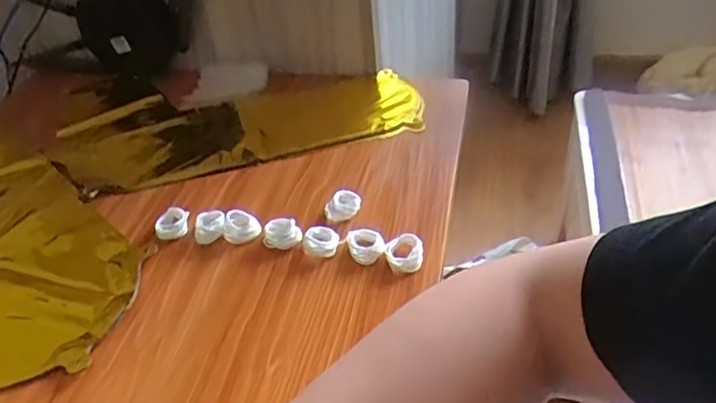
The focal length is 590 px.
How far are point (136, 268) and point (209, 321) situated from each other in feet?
0.276

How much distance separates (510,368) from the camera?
33.4 centimetres

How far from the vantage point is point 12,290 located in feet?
1.513

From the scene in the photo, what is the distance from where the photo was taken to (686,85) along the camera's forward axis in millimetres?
1721

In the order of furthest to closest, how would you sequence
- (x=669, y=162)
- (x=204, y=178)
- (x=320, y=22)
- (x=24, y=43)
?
(x=669, y=162) → (x=24, y=43) → (x=320, y=22) → (x=204, y=178)

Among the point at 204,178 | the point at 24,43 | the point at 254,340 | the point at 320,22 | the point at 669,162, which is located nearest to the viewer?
the point at 254,340

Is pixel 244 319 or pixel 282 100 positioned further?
pixel 282 100

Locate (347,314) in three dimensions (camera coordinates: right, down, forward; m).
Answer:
(-0.008, 0.081, 0.418)

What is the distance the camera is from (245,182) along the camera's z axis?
53.0cm

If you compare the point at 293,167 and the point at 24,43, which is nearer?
the point at 293,167

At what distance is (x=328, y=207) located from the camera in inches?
19.37

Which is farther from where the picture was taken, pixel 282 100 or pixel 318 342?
pixel 282 100

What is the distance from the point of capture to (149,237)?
47.9 cm

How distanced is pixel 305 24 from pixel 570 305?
436 mm

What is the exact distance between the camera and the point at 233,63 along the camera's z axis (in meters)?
0.669

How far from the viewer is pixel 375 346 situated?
1.075ft

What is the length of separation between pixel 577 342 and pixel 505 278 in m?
0.053

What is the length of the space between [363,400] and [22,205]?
1.326ft

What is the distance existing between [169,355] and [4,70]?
1.746 feet

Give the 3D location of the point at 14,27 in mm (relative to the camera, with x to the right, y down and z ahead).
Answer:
(-413, -210, 706)

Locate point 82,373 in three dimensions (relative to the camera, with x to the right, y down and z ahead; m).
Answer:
(-0.184, 0.115, 0.392)

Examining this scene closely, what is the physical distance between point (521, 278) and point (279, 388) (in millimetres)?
168

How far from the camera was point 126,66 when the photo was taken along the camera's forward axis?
684 millimetres
